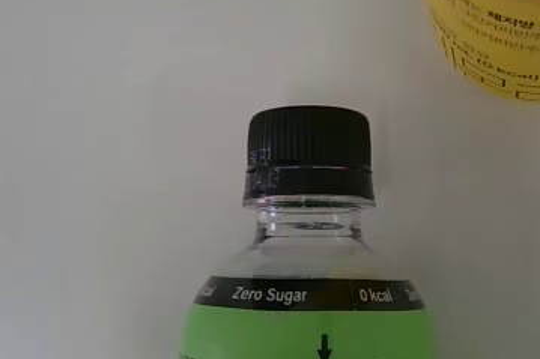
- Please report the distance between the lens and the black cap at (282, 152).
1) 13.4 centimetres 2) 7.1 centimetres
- 1
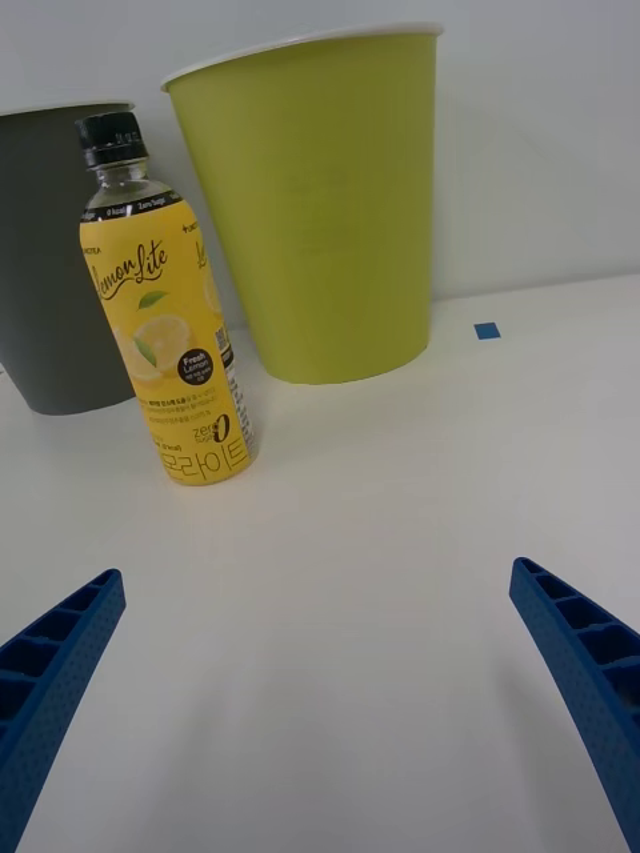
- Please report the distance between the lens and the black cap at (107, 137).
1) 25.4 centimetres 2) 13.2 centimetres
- 1
